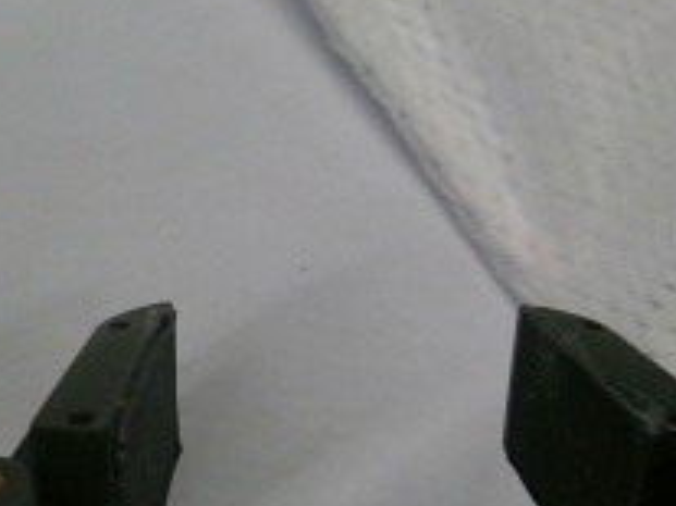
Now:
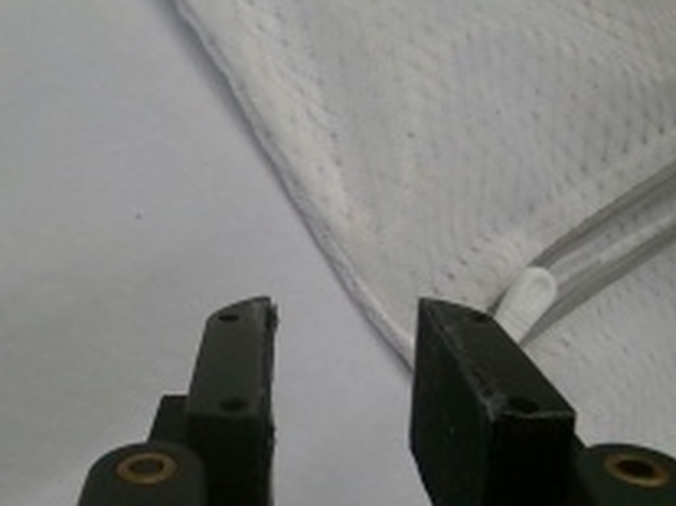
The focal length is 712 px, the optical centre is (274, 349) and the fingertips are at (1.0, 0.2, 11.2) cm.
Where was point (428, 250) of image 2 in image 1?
[627, 277]
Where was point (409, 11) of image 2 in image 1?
[586, 7]
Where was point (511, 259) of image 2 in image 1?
out of view
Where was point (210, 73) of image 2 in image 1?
[369, 107]
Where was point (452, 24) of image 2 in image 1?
[638, 15]
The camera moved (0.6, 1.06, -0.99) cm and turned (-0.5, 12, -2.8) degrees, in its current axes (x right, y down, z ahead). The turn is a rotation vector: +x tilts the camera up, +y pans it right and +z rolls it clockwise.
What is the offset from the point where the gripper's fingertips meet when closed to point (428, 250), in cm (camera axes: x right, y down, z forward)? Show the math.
Same point in image 1: (627, 277)
Lens distortion: small
Without the rotation = (627, 277) rotated by (0.5, -12, 2.8) degrees = (460, 289)
Shift in y = 289 - 250 = 39 px
Pixels from centre = 289 - 349 = -60 px
Depth = (focal length * move down - pixels from centre * move ahead) / shift = (712 * 1.06 - (-60) * (-0.99)) / 39 = (754.72 - 59.4) / 39 = 695.32 / 39 = 17.8 cm
Right of the camera = (x - centre x) * depth / focal length = (428 - 274) * 17.8 / 712 = 3.9 cm
Down from the camera = (y - centre y) * depth / focal length = (250 - 349) * 17.8 / 712 = -2.5 cm
From the fingertips = (right, down, depth) - fingertips = (3.9, -2.5, 17.8) - (1.0, 0.2, 11.2) = (2.9, -2.7, 6.6) cm
Is that point where the fingertips would close? no
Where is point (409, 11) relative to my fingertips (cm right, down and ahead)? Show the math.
Same point in image 1: (586, 7)
Lens distortion: small, but there's too little parallax to triangulate reliably
Depth by eye ~ 20.0 cm
Right of the camera = (x - centre x) * depth / focal length = (409 - 274) * 20.0 / 712 = 3.8 cm
Down from the camera = (y - centre y) * depth / focal length = (11 - 349) * 20.0 / 712 = -9.5 cm
From the fingertips = (right, down, depth) - fingertips = (3.8, -9.5, 20.0) - (1.0, 0.2, 11.2) = (2.8, -9.7, 8.8) cm
Is that point where the fingertips would close? no
